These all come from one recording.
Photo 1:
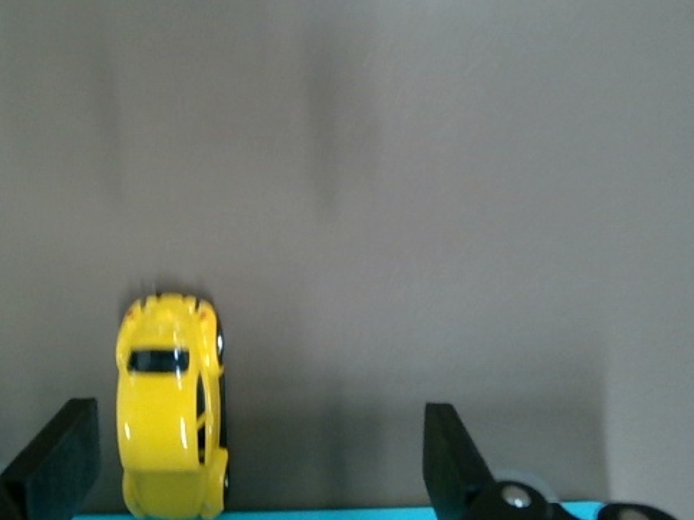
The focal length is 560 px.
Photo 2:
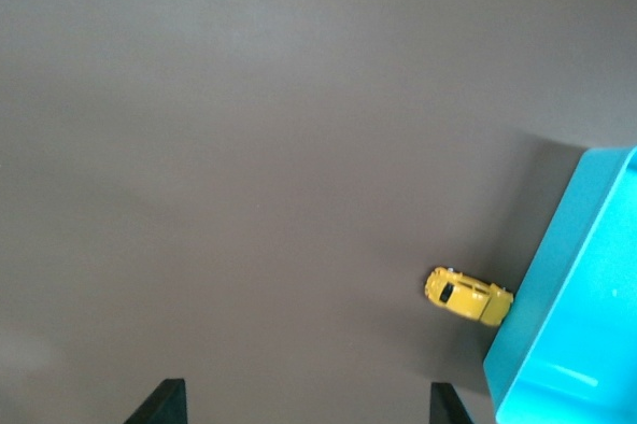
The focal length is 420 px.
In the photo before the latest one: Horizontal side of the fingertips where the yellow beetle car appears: left
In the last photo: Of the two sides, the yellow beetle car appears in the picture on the right.
